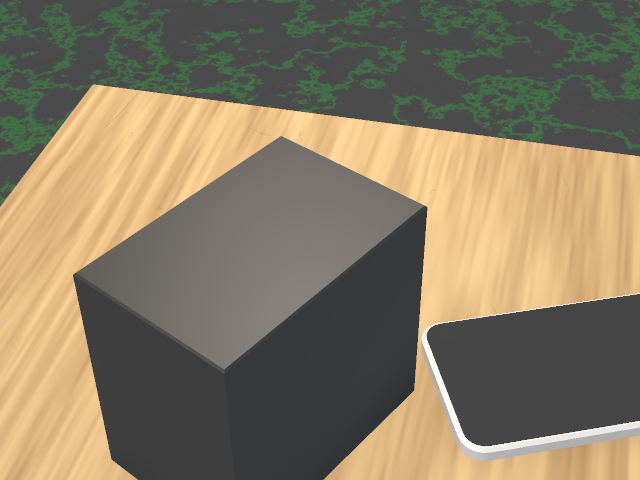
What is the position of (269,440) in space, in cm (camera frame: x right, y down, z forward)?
(-1.7, 6.8, 36.7)

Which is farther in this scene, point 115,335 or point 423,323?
point 423,323

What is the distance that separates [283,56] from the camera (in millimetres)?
2013

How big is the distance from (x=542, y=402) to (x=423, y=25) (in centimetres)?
173.4

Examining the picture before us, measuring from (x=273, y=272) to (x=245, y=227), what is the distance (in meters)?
0.03

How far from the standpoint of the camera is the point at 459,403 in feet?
1.43

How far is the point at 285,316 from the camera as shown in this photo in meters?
0.34

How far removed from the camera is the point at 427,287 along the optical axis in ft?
1.64

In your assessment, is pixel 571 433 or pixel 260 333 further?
pixel 571 433

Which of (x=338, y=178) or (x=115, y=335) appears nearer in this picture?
(x=115, y=335)

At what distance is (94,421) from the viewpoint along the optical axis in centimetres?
44.0

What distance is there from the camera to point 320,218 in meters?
0.38

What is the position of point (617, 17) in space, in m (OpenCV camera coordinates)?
(0.582, -0.436, 2.116)

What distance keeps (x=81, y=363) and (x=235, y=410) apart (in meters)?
0.14

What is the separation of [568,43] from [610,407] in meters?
1.70

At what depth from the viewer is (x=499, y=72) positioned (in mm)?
1964

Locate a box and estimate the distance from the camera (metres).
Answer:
(257, 322), 0.342 metres

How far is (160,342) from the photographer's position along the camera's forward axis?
34.4cm
